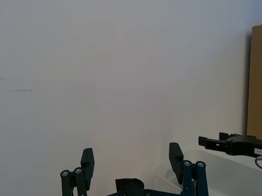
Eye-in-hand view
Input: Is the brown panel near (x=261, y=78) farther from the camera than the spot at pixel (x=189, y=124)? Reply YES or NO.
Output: YES
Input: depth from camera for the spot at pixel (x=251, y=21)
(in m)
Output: The range from the camera to the spot at pixel (x=251, y=21) is 0.800 m.
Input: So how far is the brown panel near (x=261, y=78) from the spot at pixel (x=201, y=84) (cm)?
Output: The 3D distance between the brown panel near (x=261, y=78) and the spot at pixel (x=201, y=84) comes to 30.1 cm.
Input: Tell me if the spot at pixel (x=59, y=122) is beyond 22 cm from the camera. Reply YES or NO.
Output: YES
